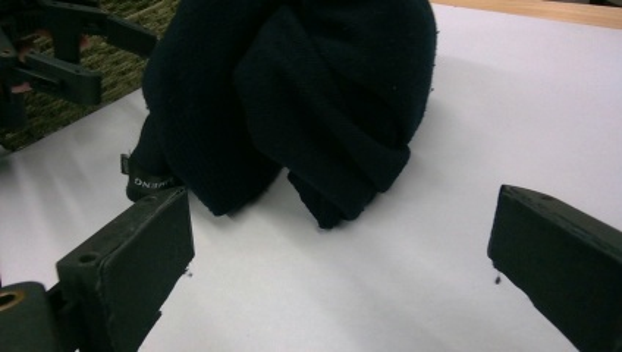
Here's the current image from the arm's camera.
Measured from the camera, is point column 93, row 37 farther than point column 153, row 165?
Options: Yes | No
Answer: Yes
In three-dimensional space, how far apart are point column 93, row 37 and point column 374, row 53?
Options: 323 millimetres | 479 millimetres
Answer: 323 millimetres
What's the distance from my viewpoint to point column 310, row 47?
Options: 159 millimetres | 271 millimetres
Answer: 159 millimetres
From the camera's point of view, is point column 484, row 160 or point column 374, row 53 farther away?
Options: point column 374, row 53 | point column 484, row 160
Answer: point column 484, row 160
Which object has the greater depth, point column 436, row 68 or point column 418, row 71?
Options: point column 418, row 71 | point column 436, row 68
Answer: point column 436, row 68
